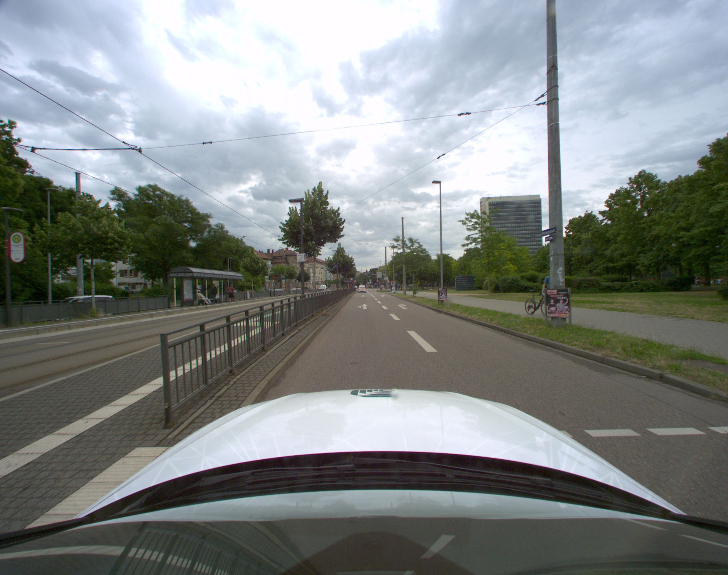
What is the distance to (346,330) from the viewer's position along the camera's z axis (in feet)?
29.5

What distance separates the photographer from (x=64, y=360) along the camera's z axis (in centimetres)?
614

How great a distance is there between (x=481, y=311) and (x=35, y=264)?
29724 mm

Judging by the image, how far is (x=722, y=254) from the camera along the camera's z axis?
2057cm

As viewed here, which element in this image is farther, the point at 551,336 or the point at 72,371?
the point at 551,336

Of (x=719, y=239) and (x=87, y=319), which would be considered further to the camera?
(x=719, y=239)

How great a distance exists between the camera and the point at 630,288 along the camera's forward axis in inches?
992

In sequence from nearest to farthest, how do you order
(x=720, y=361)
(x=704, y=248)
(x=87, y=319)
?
(x=720, y=361), (x=87, y=319), (x=704, y=248)

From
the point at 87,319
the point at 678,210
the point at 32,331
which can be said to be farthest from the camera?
the point at 678,210

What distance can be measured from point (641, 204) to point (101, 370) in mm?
46198

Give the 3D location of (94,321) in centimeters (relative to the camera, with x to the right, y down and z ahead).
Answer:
(-1143, 144, 1133)

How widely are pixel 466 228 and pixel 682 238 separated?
14.8m

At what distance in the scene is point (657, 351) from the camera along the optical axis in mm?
5106

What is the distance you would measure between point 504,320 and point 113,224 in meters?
18.2

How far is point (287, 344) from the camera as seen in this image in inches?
248

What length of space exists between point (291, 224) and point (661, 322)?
45.9 ft

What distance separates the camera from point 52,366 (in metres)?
5.54

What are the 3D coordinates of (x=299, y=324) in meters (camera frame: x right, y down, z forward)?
(-2.26, 1.23, 8.88)

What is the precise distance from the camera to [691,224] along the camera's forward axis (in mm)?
21757

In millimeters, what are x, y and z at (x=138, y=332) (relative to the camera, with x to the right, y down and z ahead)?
(-8448, 1680, 9990)

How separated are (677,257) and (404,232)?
91.9 feet

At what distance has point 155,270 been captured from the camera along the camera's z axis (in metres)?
46.7
